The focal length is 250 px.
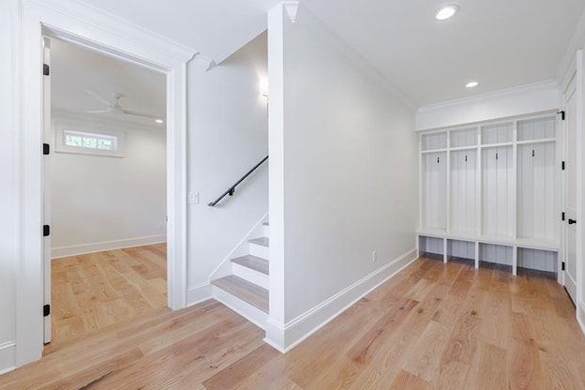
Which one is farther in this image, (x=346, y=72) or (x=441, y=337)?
(x=346, y=72)

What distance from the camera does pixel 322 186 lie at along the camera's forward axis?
7.07 feet

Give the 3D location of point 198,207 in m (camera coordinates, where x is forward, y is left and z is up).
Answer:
(2.55, 0.96, -0.13)

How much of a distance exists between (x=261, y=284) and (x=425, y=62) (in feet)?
9.35

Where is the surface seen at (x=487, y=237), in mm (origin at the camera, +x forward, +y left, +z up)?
(3549, -2774, -604)

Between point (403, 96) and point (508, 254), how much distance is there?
2821 millimetres

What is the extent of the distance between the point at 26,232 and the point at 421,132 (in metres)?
4.73

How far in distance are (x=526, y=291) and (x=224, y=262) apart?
3358 mm

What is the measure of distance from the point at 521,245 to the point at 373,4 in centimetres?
346

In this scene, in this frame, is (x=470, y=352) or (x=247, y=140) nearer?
(x=470, y=352)

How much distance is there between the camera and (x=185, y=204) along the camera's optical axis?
242cm

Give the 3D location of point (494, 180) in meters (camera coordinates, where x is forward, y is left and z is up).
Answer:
(3.73, -3.02, 0.22)

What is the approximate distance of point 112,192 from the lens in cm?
481

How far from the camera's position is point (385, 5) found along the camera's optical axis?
1804mm

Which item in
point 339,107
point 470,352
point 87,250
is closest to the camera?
point 470,352

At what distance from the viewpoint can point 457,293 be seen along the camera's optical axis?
8.93 ft

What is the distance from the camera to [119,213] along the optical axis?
4.89 metres

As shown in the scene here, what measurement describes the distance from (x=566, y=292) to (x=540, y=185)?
1.48 m

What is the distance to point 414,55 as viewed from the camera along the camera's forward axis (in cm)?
250

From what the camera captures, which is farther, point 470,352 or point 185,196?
point 185,196

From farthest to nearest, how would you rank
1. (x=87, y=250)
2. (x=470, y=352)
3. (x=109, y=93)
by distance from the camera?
(x=87, y=250)
(x=109, y=93)
(x=470, y=352)

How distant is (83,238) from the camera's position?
4497 mm

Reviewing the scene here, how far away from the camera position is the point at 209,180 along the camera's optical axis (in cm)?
263
